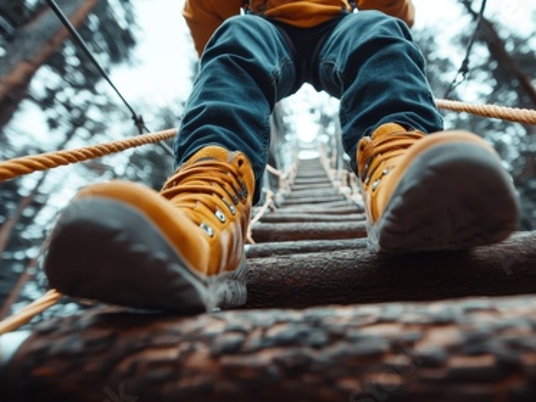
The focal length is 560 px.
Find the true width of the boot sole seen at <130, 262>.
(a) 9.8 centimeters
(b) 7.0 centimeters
(a) 9.8 centimeters
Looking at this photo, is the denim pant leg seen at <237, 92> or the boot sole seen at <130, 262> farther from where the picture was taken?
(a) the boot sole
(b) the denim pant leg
(b) the denim pant leg
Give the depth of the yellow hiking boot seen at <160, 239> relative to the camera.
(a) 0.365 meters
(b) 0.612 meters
(b) 0.612 meters
